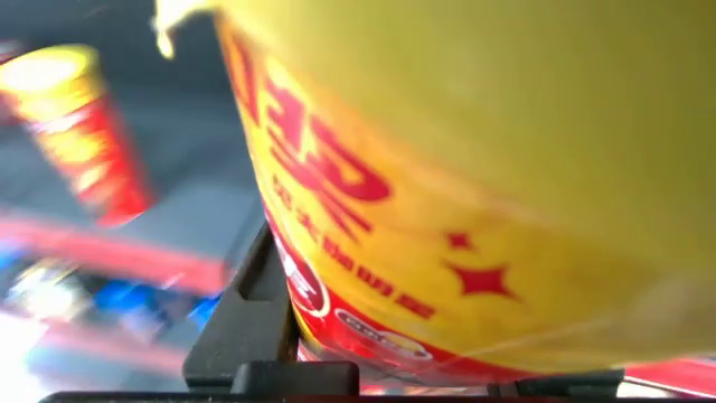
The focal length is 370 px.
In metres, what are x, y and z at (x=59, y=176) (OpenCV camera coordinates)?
(-0.458, -0.040, 0.554)

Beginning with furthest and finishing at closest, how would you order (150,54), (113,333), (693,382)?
(113,333) → (150,54) → (693,382)

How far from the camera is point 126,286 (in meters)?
0.728

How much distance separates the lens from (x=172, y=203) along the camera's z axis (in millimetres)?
522

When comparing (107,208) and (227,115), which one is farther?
(227,115)

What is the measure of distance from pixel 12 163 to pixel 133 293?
0.305m

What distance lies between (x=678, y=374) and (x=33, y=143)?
96.6 cm

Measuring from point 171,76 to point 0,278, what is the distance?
534 millimetres

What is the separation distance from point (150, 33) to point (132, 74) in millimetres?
108

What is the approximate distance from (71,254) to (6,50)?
399mm

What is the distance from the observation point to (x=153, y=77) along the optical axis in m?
0.628

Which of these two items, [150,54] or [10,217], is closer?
[10,217]

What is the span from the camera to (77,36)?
1.987ft

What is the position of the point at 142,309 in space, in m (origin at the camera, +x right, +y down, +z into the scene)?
(-0.425, 0.212, 0.717)

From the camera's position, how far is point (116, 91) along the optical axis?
672mm

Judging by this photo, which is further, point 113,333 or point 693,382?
point 113,333

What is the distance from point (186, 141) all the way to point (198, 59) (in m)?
0.135

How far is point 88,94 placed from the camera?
15.14 inches

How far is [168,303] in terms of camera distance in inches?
29.33

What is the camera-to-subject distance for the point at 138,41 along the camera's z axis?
0.583 metres

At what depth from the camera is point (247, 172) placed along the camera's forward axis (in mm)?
567

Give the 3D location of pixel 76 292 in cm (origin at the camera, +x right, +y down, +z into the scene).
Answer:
(-57.9, 18.6, 74.4)

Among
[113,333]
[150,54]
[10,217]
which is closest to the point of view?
[10,217]
